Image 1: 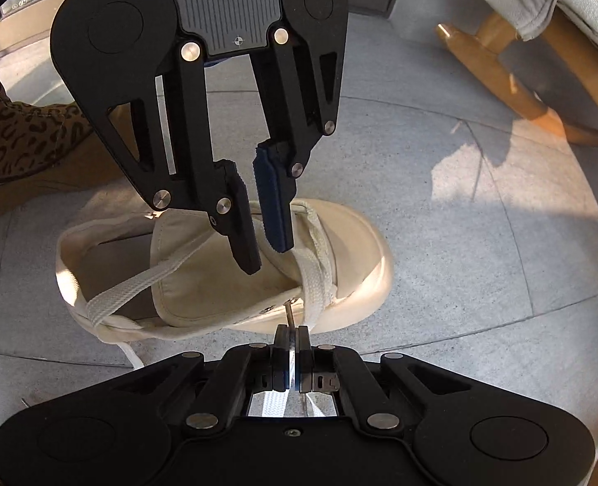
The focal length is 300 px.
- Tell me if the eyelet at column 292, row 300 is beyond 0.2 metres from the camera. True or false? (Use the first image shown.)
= false
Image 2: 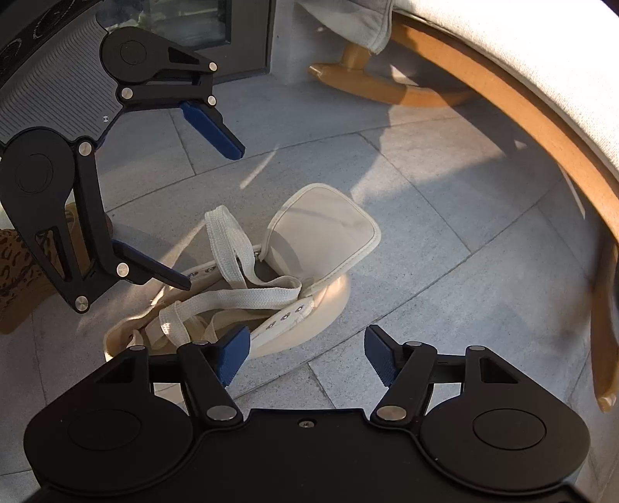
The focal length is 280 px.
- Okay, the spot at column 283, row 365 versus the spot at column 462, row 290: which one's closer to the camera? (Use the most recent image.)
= spot at column 283, row 365
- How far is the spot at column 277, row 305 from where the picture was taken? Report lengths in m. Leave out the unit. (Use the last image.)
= 0.220
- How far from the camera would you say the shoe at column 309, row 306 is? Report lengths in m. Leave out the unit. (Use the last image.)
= 0.247
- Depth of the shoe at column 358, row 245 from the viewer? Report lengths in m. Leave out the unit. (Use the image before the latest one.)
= 0.209
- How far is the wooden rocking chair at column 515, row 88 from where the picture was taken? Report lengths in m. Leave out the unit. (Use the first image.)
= 0.359
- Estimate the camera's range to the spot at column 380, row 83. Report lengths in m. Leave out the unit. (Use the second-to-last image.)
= 0.391
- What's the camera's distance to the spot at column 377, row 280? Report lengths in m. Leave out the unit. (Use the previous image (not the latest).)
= 0.205
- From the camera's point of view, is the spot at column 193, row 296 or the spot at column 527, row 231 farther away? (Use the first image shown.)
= spot at column 527, row 231
